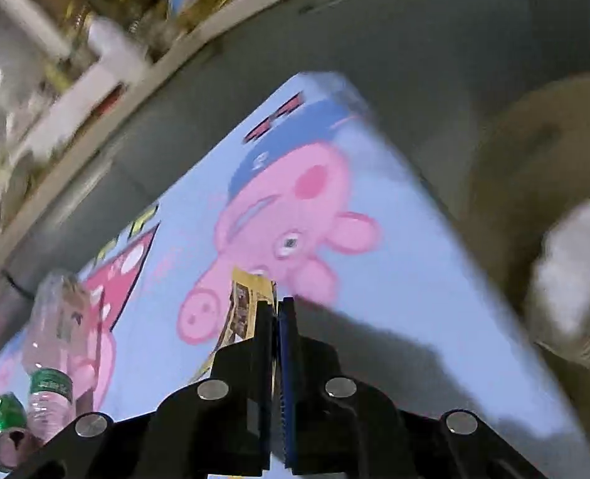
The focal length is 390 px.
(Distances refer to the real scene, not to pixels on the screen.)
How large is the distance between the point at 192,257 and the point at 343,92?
20.5 centimetres

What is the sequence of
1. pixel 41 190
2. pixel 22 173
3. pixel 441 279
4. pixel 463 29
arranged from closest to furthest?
1. pixel 441 279
2. pixel 463 29
3. pixel 41 190
4. pixel 22 173

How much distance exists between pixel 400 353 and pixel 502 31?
0.413 metres

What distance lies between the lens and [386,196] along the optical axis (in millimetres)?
231

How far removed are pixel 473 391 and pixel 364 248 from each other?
4.17 inches

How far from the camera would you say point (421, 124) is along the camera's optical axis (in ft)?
2.074

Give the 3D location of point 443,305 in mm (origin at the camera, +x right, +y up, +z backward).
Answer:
(69, -31, -168)

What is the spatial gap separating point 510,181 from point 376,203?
0.115 meters

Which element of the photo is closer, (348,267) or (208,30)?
(348,267)

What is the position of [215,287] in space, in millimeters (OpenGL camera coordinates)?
(-60, -37, -287)

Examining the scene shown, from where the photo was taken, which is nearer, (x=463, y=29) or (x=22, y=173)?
(x=463, y=29)

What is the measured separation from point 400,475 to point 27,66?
5.759ft

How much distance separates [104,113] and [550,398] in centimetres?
93.9

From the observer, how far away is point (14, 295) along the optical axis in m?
0.743

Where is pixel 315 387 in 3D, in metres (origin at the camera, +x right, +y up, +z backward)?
(0.005, -0.033, -0.083)

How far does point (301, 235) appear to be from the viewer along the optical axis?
0.262m

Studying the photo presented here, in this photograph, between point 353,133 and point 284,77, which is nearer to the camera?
point 353,133

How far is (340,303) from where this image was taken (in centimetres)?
20.8

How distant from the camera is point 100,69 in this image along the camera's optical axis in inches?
45.42

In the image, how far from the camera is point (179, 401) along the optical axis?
0.240 feet

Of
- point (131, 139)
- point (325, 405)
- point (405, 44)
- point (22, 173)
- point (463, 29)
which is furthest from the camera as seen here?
point (22, 173)

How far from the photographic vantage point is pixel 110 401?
11.01 inches

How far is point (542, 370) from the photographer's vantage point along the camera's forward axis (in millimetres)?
122
